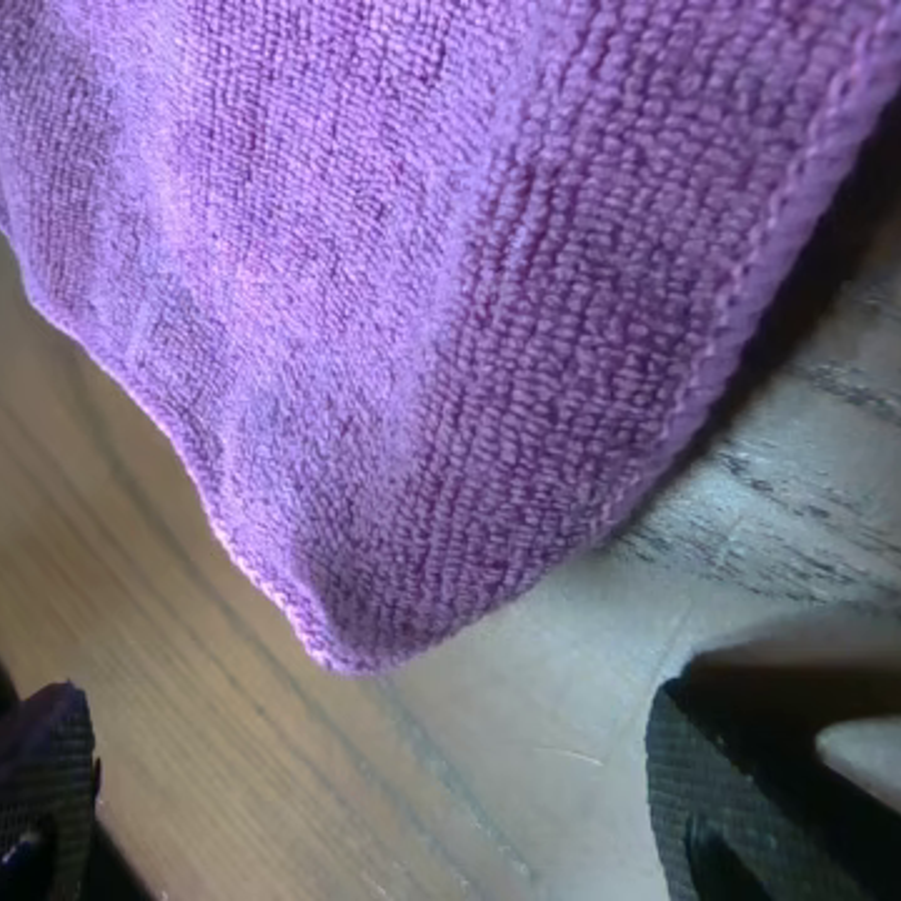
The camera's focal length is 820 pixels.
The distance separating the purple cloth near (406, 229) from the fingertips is 0.062 meters.
